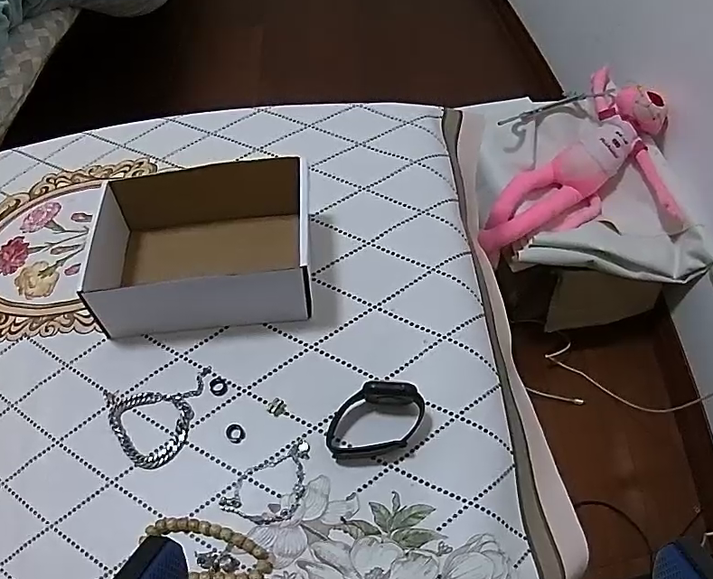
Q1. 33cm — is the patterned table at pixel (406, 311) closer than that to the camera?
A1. No.

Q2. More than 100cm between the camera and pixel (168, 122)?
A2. No.

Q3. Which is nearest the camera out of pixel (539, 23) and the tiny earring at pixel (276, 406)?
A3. The tiny earring at pixel (276, 406) is closer.

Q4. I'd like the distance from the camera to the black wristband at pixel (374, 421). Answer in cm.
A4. 40.6cm or so.

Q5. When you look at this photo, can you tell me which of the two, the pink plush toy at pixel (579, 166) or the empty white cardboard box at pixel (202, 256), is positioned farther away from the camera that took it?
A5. The pink plush toy lies farther out.

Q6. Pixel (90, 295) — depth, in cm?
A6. Close to 39.3cm.

